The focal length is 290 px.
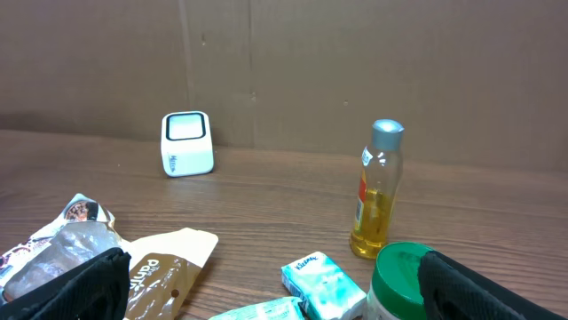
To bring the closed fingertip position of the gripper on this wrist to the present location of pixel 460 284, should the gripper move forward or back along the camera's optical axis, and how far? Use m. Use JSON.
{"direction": "back", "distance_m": 0.021}

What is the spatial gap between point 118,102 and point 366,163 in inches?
24.57

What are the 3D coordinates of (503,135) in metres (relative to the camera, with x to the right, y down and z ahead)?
(0.422, -0.044, 0.541)

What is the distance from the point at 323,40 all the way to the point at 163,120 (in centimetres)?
34.4

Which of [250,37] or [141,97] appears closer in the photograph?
[250,37]

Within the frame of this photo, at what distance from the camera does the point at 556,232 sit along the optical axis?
0.393 meters

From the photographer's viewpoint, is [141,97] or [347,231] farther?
[141,97]

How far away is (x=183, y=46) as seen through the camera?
1.945 ft

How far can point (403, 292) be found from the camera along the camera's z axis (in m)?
0.208

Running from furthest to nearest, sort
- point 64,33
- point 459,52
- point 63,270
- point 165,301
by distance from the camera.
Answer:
point 64,33
point 459,52
point 63,270
point 165,301

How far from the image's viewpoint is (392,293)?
0.212 meters

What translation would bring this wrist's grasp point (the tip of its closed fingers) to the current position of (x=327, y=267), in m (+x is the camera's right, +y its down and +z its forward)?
(0.047, 0.077, 0.202)

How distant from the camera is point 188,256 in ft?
0.995

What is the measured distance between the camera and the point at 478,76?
50.9cm

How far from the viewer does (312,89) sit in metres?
0.576

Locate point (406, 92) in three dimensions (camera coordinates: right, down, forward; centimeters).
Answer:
(23.6, -12.6, 54.4)

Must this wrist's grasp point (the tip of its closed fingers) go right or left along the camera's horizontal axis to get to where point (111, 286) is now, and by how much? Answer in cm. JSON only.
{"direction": "left", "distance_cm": 5.1}

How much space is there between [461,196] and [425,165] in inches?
4.50

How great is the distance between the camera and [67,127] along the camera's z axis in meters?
0.745

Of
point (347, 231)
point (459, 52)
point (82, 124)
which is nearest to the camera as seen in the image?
point (347, 231)

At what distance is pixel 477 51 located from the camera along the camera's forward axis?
19.44 inches

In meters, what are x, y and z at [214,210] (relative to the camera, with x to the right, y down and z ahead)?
(-0.102, 0.078, 0.437)

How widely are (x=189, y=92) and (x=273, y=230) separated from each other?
391 mm

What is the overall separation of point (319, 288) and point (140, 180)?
0.392m

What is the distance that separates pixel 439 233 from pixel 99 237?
0.435 metres

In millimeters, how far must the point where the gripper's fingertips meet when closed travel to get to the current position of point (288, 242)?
289

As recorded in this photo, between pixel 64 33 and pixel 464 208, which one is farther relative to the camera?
pixel 64 33
